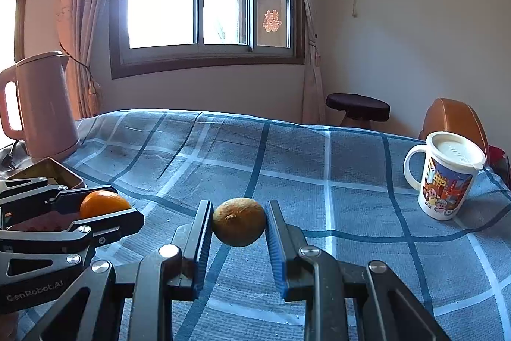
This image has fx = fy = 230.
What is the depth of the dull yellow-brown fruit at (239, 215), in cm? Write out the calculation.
Real size ≈ 2.4 cm
Endpoints: (239, 197), (239, 247)
Size in the image = 247 - 197 = 50 px
Distance = focal length × real size / size in the image = 230 × 2.4 / 50 = 11.0 cm
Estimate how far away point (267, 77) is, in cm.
189.7
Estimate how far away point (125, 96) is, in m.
1.138
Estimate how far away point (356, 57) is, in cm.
201.5
